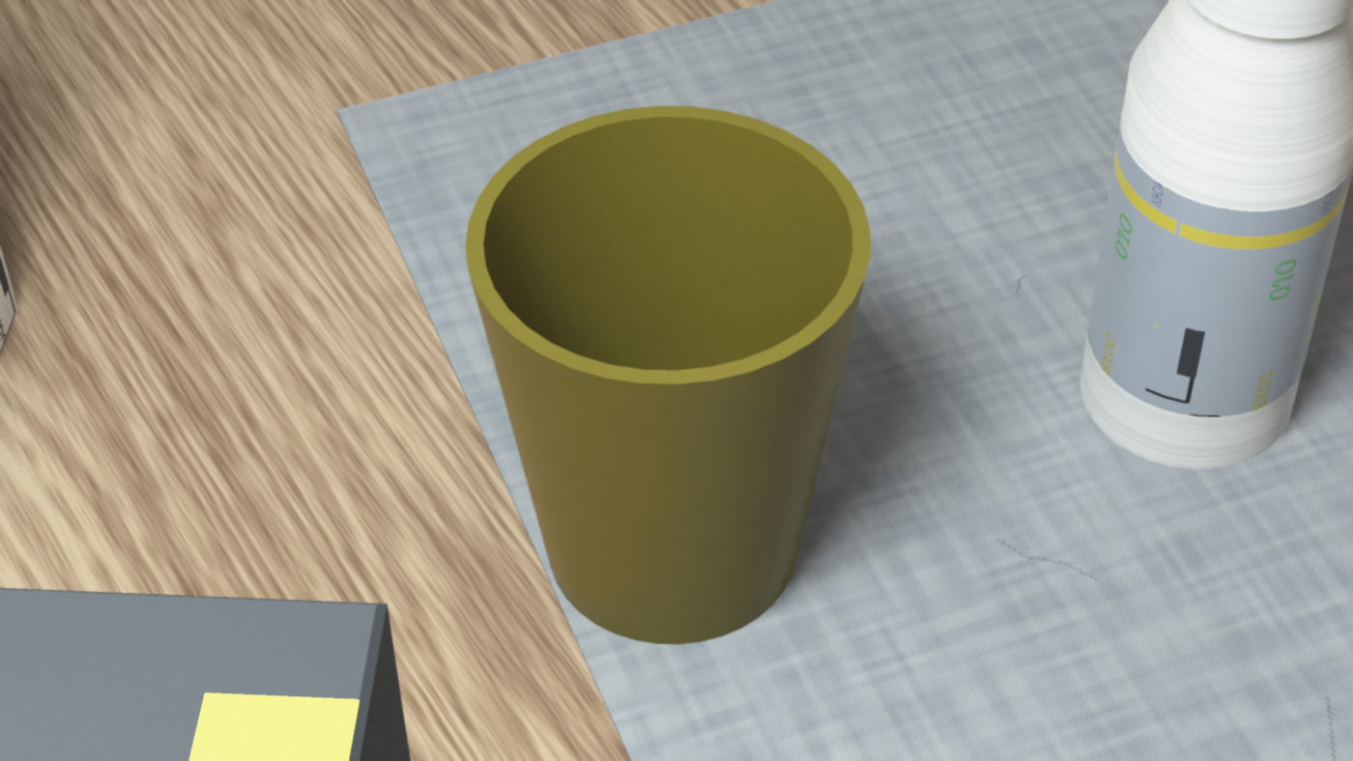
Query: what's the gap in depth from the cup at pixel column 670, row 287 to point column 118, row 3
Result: roughly 13.1 centimetres
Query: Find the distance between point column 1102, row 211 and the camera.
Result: roughly 53.6 centimetres
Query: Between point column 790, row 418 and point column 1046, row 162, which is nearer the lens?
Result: point column 790, row 418
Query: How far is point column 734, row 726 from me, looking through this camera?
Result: roughly 44.3 centimetres
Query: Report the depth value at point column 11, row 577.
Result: roughly 46.9 centimetres
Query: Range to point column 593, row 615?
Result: roughly 45.7 centimetres
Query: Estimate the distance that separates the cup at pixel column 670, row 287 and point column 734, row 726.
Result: roughly 8.1 centimetres
